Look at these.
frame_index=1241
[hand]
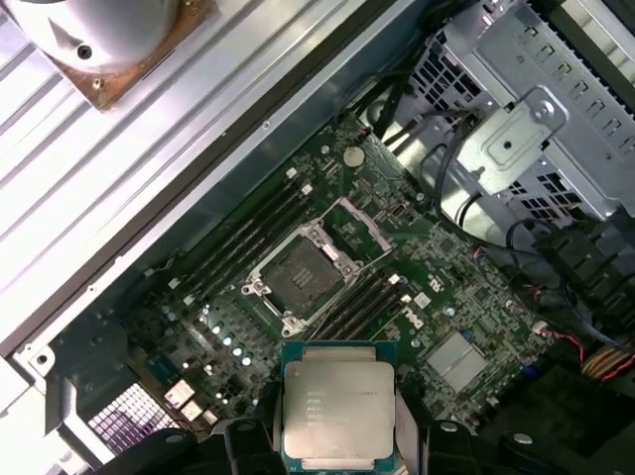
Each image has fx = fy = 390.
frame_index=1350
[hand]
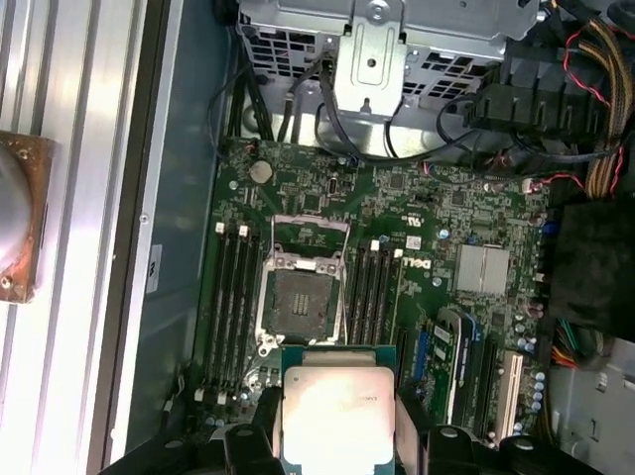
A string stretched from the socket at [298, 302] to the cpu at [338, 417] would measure 8 inches.
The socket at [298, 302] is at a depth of 14 inches.
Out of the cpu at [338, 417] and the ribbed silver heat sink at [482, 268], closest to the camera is the cpu.
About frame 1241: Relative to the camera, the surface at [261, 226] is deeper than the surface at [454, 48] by 3 inches.
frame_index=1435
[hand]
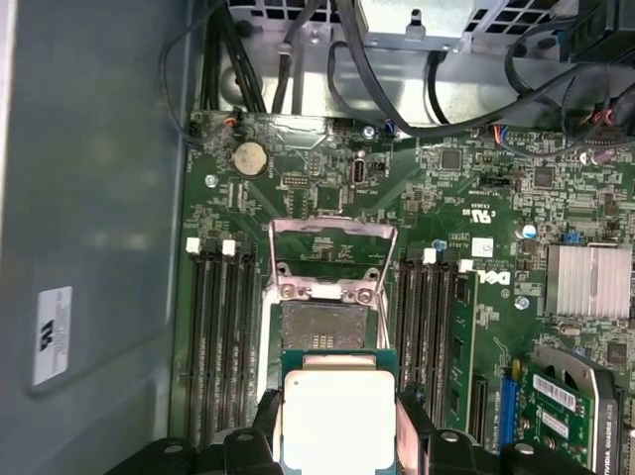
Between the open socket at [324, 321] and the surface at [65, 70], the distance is 7 inches.
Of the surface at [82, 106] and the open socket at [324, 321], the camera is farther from the open socket at [324, 321].
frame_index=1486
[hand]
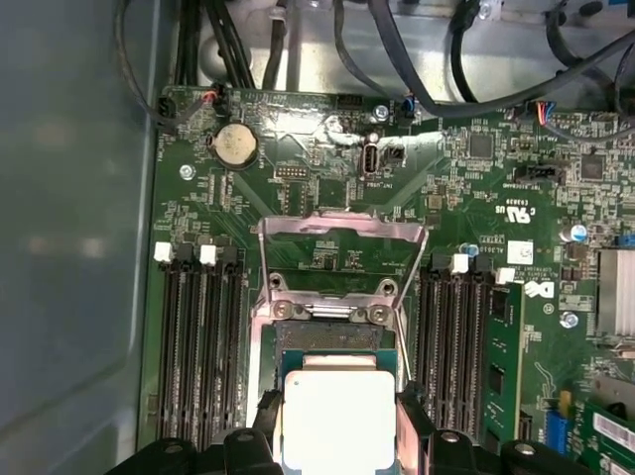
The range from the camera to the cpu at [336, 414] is 6 inches.
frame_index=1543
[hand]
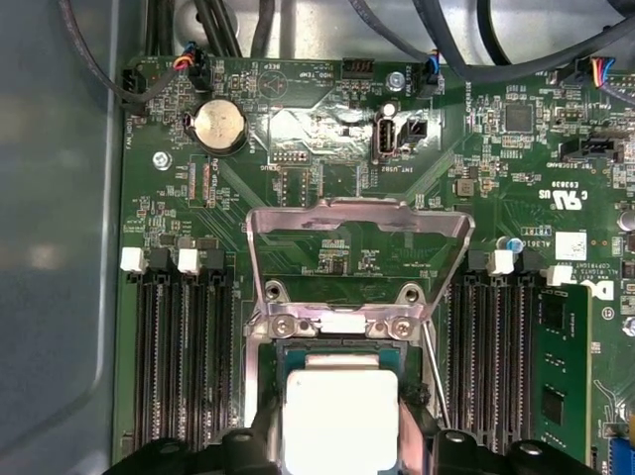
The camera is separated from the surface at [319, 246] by 6 inches.
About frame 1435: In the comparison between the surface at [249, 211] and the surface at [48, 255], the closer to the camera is the surface at [48, 255].
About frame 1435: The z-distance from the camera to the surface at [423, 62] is 10 inches.
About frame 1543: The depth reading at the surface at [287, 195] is 6 inches.
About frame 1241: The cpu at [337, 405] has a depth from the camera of 6 inches.
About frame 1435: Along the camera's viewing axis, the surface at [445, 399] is 9 inches out.
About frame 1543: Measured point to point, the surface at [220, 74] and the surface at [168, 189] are 2 inches apart.
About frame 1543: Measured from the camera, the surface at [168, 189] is 6 inches away.
